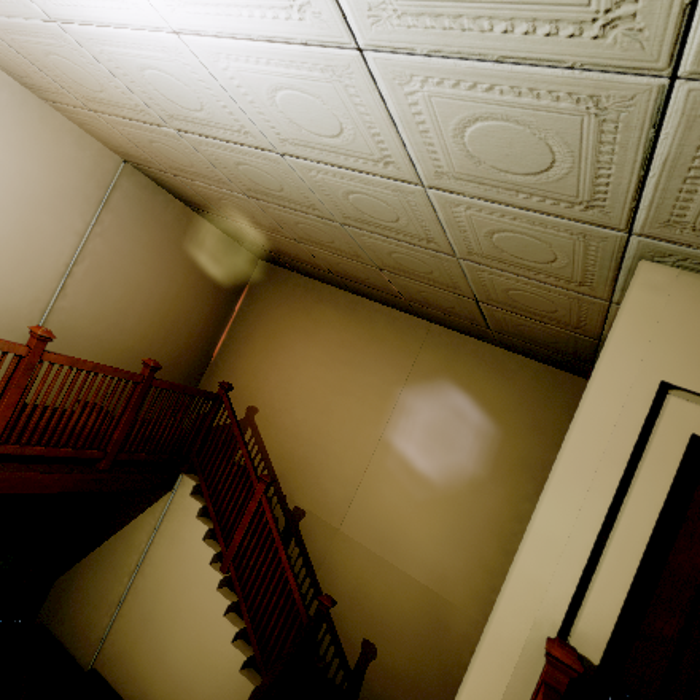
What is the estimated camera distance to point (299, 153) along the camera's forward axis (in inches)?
118

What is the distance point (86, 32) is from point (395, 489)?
532 cm

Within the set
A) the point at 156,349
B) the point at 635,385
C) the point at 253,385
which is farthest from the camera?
the point at 253,385

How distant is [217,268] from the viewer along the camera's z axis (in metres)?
6.99

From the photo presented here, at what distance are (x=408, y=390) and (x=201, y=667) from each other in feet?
12.0

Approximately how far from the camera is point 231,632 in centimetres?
497

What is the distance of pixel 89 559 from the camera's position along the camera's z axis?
576 cm

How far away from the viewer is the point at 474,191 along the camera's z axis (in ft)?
8.28

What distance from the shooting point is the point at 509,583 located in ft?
7.85

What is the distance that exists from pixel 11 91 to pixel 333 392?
15.4 feet

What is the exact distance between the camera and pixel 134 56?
264 centimetres

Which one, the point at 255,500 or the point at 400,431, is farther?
the point at 400,431

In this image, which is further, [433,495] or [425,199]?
[433,495]

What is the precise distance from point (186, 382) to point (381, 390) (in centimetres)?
289

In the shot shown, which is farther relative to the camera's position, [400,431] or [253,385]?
[253,385]

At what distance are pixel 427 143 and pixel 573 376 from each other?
4283mm

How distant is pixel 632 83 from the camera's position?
1469 millimetres

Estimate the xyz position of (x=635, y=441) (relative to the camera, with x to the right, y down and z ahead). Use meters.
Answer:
(1.24, 0.39, 2.34)

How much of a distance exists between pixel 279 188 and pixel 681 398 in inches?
113

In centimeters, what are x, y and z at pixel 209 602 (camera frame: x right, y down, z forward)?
(-142, 250, 512)

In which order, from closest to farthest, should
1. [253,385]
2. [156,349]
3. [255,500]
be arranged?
[255,500], [156,349], [253,385]

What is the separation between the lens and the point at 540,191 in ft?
7.43

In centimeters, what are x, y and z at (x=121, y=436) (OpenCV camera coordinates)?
(-212, 79, 462)
